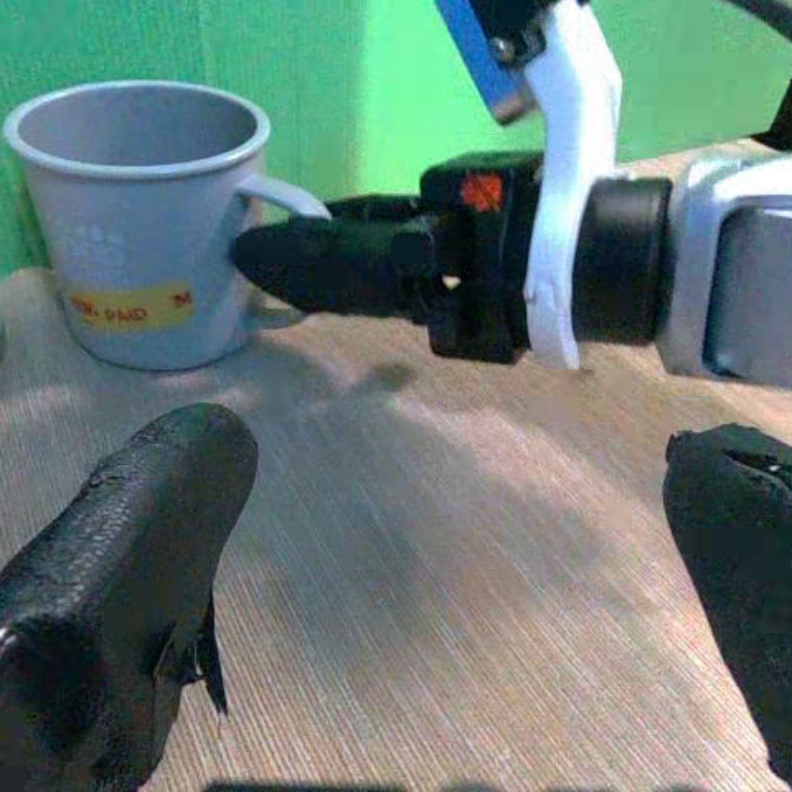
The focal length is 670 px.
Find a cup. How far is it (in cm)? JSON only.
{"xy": [149, 215], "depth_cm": 20.2}
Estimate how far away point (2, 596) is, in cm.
6.0
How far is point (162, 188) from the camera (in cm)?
19.8
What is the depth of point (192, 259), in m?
0.22
